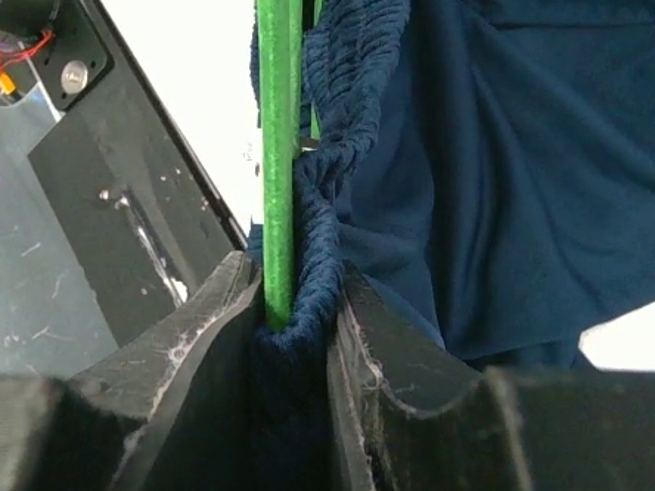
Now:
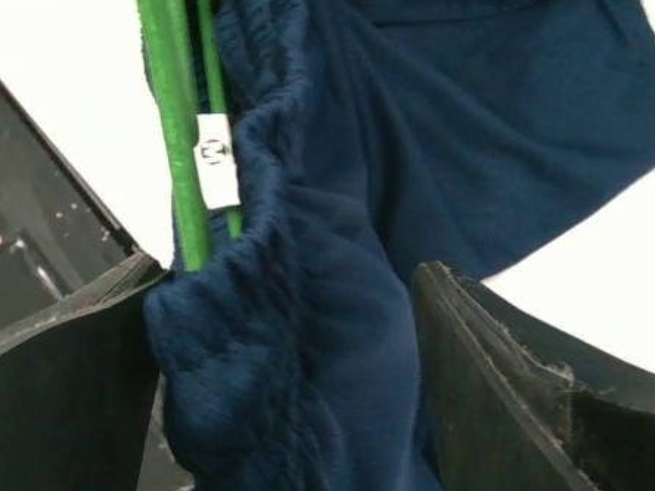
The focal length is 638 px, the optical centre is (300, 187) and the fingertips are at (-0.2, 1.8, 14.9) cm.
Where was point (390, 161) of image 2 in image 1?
[497, 182]
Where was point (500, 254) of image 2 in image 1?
[621, 297]
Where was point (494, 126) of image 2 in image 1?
[630, 155]
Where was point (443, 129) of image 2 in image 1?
[567, 151]
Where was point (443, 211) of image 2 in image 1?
[547, 245]
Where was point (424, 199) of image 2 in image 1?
[525, 229]
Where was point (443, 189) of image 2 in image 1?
[553, 219]
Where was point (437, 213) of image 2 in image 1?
[540, 246]
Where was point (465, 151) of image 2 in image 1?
[590, 178]
